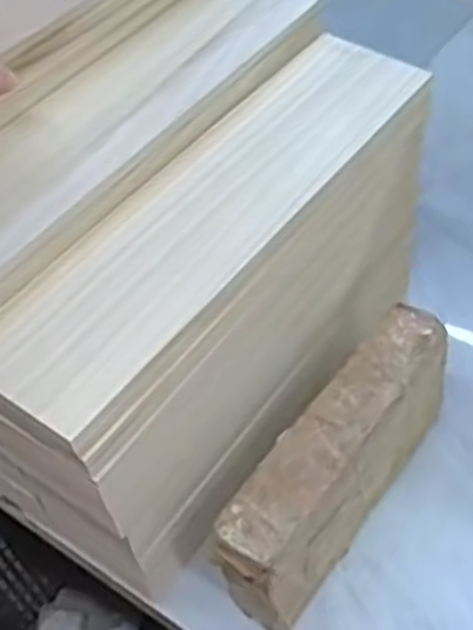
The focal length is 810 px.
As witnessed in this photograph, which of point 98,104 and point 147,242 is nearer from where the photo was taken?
point 147,242

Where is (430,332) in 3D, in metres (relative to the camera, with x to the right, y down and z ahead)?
(0.127, 0.011, 0.527)

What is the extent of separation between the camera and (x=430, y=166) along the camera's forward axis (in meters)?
0.789

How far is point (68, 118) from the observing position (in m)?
0.509

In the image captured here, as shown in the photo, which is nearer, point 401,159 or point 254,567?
point 254,567

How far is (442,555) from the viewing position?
533mm

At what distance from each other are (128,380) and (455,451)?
284 mm

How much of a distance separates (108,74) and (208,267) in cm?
16.9

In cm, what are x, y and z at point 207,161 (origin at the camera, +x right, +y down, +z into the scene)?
(-1.7, -9.0, 48.3)

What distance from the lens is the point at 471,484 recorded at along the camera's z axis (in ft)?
1.850

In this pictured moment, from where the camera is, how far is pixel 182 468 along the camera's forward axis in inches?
19.16

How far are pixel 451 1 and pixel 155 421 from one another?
28.80 inches

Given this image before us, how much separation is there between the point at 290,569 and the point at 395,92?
0.302 meters

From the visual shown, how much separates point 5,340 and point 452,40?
71.8 cm

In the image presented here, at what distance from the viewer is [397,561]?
533 millimetres

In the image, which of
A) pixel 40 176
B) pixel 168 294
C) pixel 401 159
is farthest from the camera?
pixel 401 159

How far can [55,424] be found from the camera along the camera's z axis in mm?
383

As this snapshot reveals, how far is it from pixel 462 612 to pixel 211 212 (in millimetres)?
297

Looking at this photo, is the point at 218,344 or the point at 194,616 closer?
the point at 218,344

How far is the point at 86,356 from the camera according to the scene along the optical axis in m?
0.411

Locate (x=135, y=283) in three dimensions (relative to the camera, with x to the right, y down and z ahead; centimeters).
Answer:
(-5.3, -1.6, 43.7)

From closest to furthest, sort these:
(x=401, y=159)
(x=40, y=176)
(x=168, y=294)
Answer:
(x=168, y=294), (x=40, y=176), (x=401, y=159)

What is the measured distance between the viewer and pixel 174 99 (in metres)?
0.508
